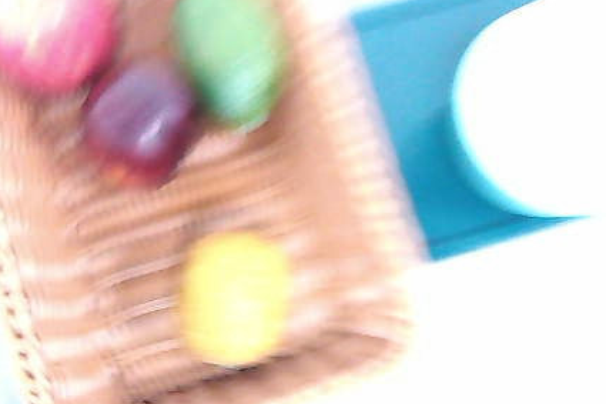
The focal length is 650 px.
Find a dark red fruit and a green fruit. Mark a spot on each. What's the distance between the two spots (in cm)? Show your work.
Dark red fruit: at (141, 113), depth ≈ 33.2 cm
Green fruit: at (230, 39), depth ≈ 34.8 cm
Difference in the image plane ≈ 6.3 cm
Depth difference = 34.8 - 33.2 = 1.6 cm
Straight-line distance = sqrt(difference in the image plane^2 + depth difference^2) = sqrt(6.3^2 + 1.6^2) = 6.5 cm
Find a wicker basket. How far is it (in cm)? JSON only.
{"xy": [84, 253], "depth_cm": 37.7}
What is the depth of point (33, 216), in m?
0.354
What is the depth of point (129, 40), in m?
0.402
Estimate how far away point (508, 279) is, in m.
0.402
